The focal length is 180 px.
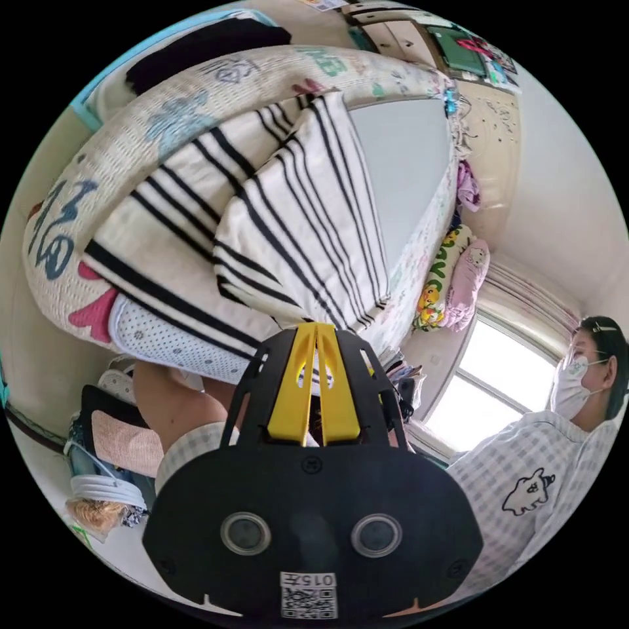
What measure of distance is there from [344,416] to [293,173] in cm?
22.2

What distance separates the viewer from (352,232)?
0.946ft

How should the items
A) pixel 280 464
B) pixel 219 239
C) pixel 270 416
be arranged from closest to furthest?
1. pixel 280 464
2. pixel 270 416
3. pixel 219 239

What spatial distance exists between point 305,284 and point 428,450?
1.677 m

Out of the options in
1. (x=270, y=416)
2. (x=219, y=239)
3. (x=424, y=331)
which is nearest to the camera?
(x=270, y=416)

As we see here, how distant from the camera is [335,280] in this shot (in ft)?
1.019

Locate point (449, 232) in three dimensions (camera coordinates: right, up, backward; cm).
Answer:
(114.7, 76.6, -125.5)

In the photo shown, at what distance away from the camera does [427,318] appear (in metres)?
1.349

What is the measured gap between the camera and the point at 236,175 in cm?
12.6

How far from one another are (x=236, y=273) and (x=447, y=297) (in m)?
1.430

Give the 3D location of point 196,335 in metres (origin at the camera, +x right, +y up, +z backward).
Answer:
(-0.129, -0.016, -0.170)

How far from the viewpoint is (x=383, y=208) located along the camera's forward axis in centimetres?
34.5

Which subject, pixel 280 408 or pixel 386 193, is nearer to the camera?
pixel 280 408

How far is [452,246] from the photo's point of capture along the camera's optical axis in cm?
119.9

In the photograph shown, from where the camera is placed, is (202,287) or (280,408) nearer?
(280,408)

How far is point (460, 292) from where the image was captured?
3.584ft

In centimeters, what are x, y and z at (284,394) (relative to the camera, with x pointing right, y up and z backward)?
(-1.5, -3.2, -7.5)

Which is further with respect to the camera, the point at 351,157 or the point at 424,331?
the point at 424,331

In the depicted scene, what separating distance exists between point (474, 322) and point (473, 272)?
788 mm

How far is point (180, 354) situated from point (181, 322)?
4.3cm

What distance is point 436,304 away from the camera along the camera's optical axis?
1176mm

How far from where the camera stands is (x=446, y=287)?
1154 millimetres

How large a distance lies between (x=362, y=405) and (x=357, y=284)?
0.331m
